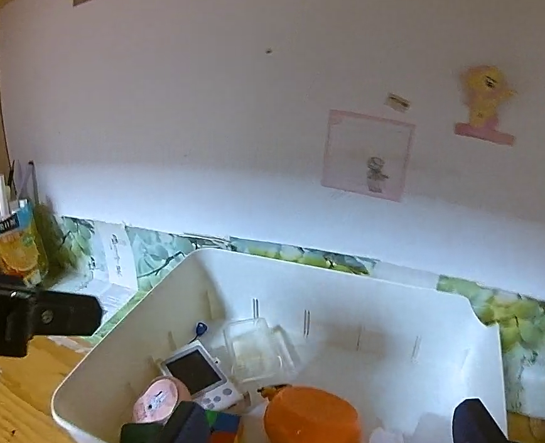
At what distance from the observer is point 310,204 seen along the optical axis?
355 mm

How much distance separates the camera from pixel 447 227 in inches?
12.13

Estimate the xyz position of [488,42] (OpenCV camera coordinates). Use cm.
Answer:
(15.3, -14.6, 24.0)

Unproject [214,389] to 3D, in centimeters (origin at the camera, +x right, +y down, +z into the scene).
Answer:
(-5.4, 14.2, 31.1)

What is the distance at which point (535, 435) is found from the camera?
0.255 meters

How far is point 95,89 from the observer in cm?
40.5

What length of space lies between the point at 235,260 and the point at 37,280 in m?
0.335

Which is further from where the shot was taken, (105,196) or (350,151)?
(105,196)

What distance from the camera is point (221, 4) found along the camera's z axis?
31.4 centimetres

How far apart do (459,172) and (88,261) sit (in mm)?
493

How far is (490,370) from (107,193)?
0.456 meters

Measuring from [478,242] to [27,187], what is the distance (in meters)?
0.596

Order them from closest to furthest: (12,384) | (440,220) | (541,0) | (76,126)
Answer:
(541,0), (440,220), (12,384), (76,126)

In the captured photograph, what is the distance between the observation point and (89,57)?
1.285 ft

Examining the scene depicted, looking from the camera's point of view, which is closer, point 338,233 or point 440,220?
point 440,220

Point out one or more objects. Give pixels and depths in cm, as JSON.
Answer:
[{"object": "orange pouch", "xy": [314, 424], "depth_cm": 24.5}, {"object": "bin", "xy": [389, 311], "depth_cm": 35.3}]

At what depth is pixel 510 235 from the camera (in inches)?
11.24

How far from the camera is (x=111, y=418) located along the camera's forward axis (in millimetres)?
282
